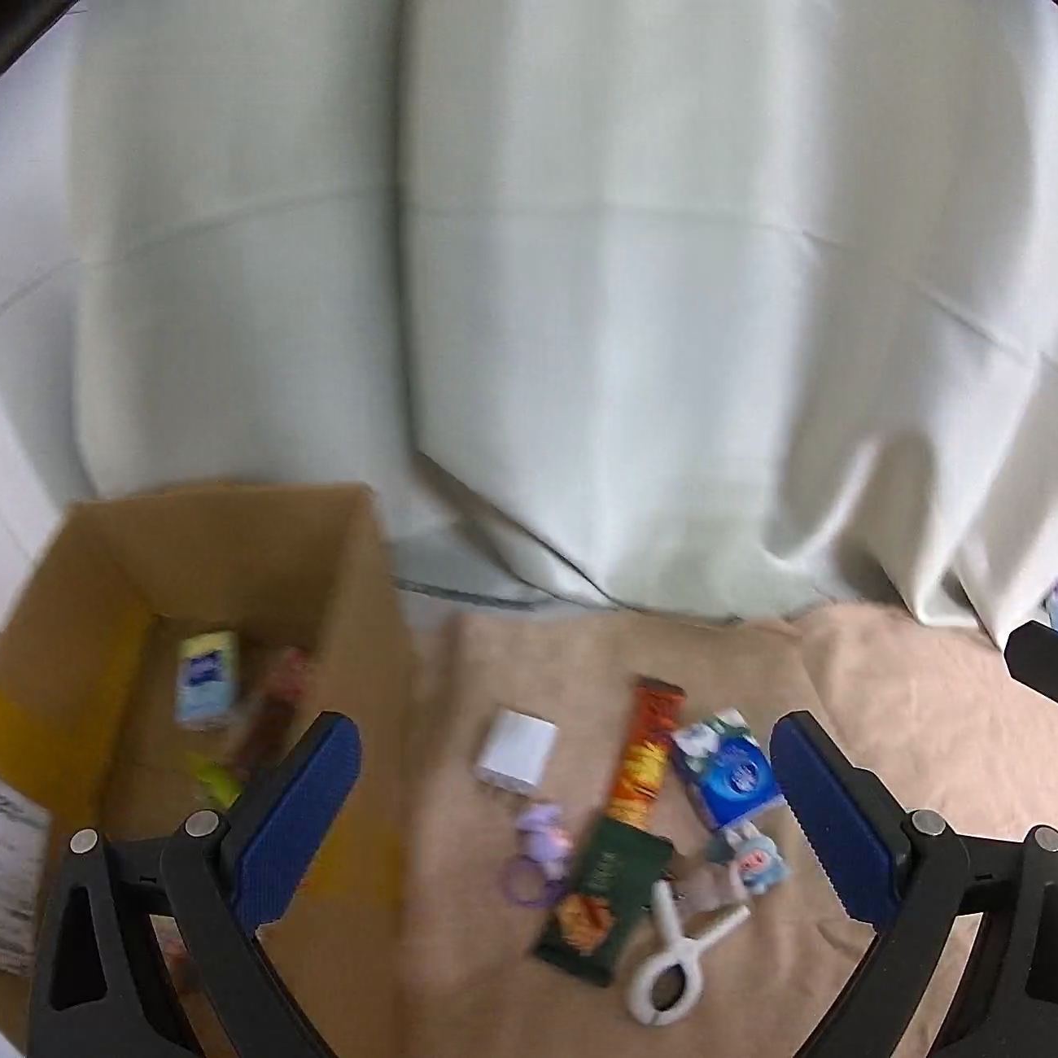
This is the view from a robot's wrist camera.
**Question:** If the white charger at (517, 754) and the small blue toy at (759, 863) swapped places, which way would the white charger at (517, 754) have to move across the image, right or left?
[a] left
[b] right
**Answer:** [b]

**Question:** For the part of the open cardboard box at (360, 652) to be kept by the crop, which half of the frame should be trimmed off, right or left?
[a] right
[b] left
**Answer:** [a]

